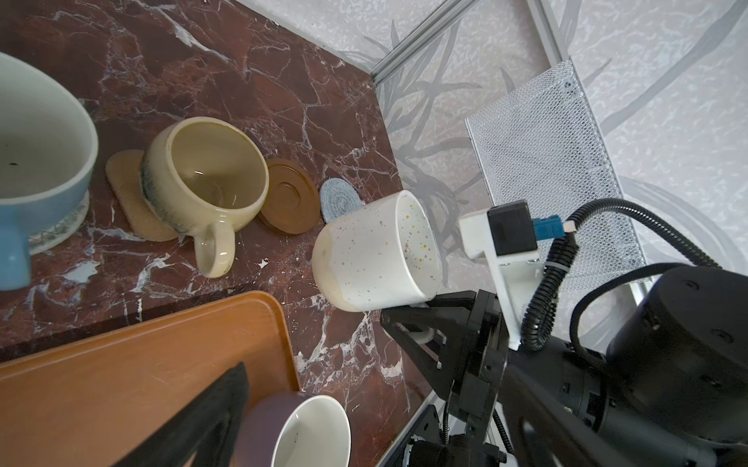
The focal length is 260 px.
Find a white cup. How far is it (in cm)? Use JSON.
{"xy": [372, 254], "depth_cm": 19.8}
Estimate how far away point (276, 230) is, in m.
0.361
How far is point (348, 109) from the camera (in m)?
0.572
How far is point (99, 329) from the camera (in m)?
0.219
